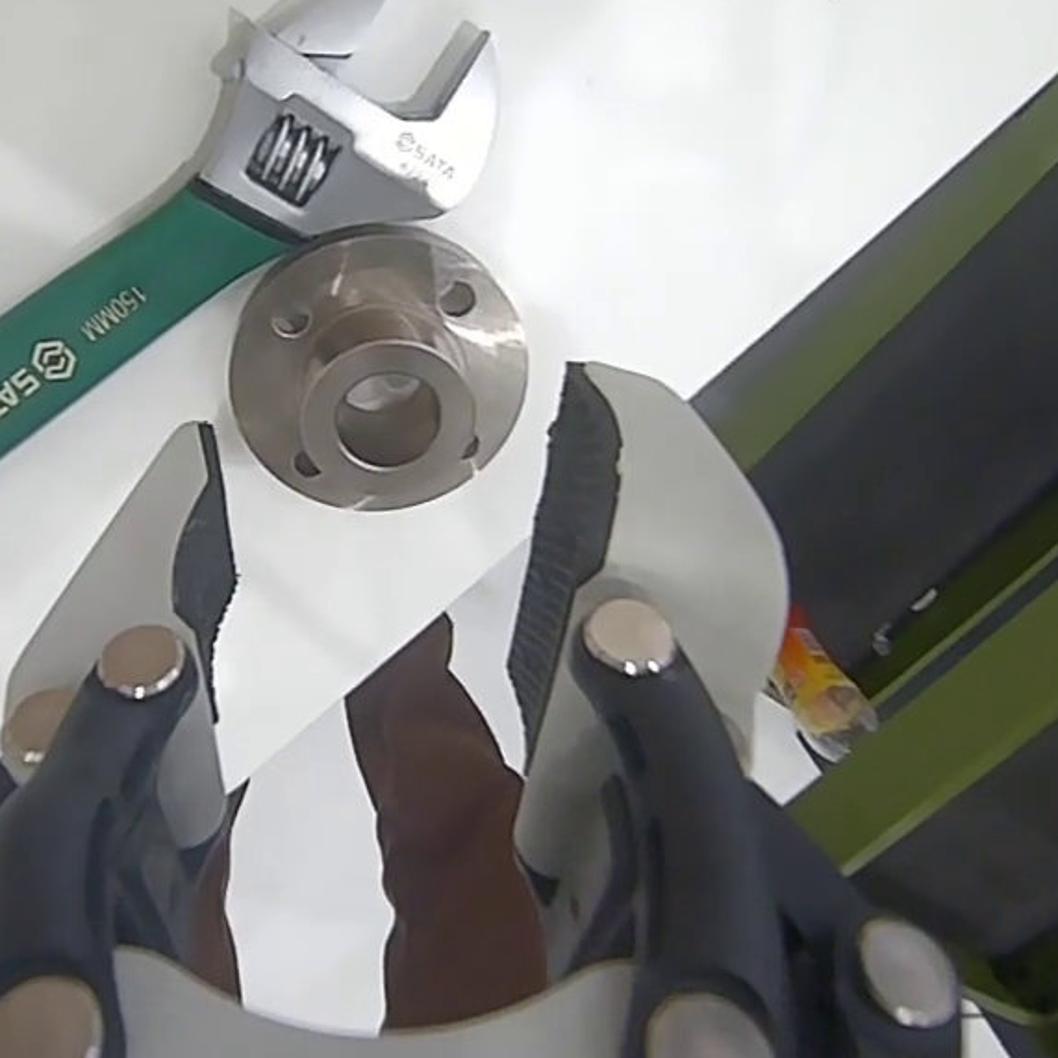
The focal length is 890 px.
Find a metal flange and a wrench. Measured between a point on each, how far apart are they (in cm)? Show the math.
Metal flange: pixel (375, 362), depth ≈ 14.7 cm
Wrench: pixel (21, 377), depth ≈ 15.7 cm
Difference across the image ≈ 6.3 cm
Depth difference = 15.7 - 14.7 = 1.0 cm
Total distance = √(difference across the image² + depth difference²) = √(6.3² + 1.0²) = 6.4 cm
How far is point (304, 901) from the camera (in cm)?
120.1
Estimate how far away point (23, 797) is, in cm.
7.4
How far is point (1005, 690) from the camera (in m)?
0.487
